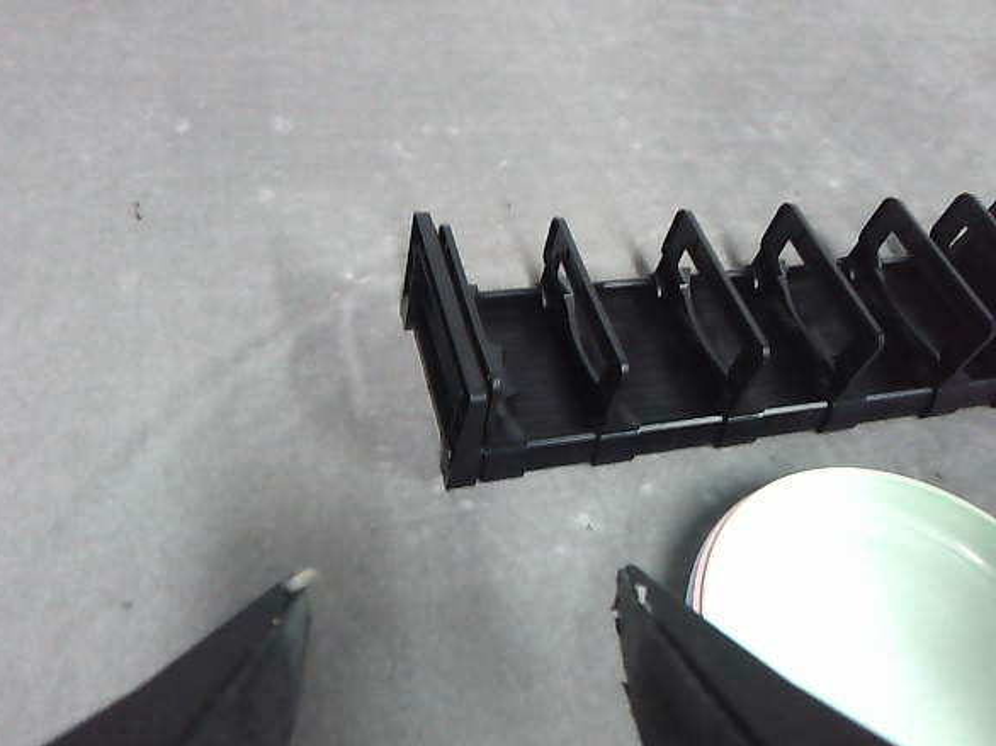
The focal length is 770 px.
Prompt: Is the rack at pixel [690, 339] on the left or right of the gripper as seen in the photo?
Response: right

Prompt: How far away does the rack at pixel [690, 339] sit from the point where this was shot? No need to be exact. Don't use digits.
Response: forty-five centimetres

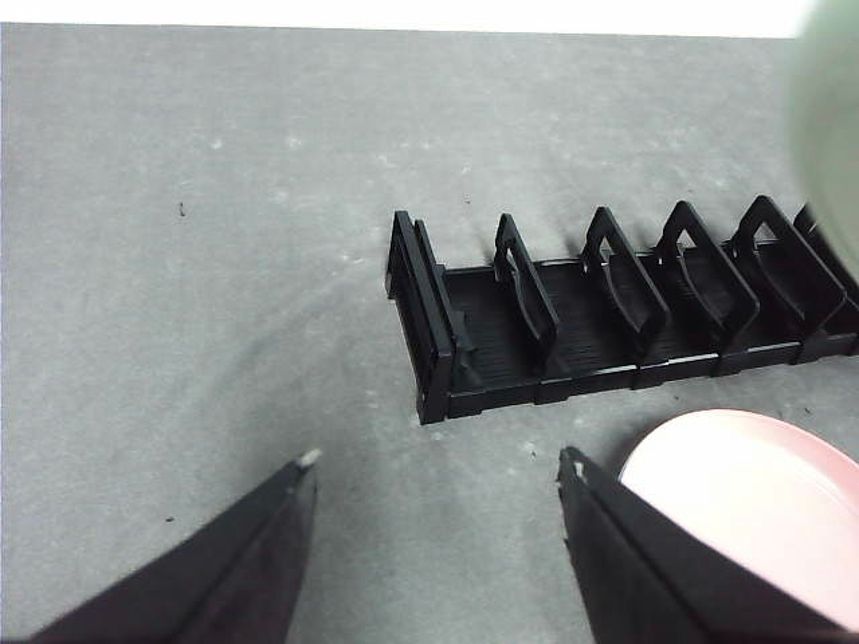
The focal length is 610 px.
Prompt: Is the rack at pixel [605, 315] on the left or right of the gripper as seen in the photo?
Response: right

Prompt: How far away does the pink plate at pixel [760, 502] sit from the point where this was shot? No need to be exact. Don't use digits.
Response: forty centimetres

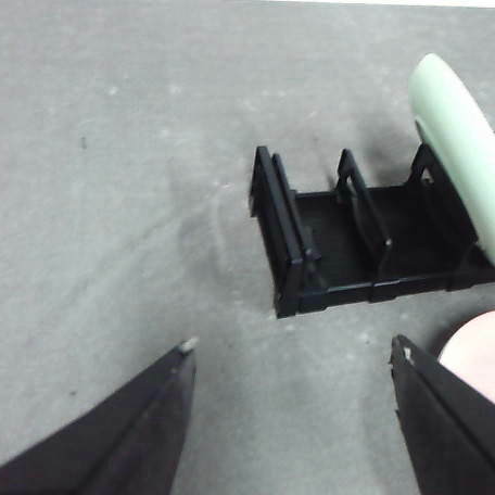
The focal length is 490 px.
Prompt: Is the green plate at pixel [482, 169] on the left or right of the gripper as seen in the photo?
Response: right

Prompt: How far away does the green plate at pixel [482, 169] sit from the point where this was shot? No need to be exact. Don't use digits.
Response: thirty-two centimetres

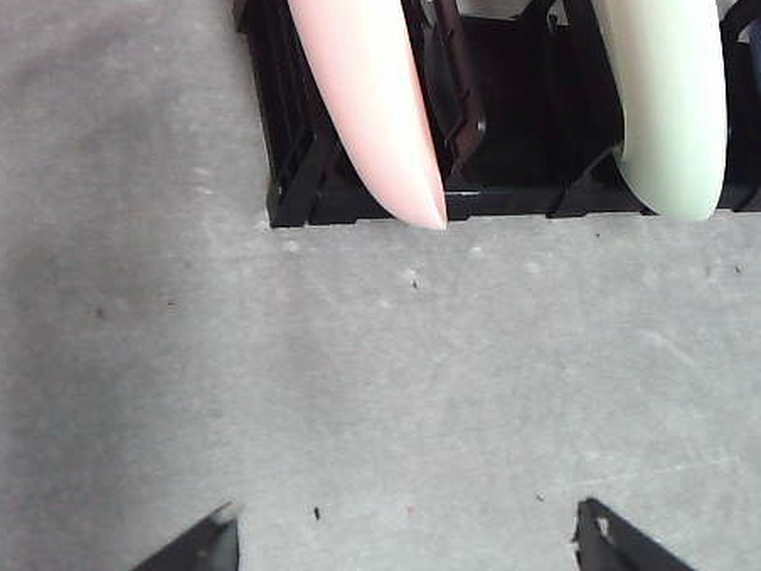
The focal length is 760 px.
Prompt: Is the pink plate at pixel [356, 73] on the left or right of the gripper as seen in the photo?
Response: left

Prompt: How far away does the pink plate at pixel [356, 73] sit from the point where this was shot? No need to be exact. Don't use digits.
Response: twenty-five centimetres

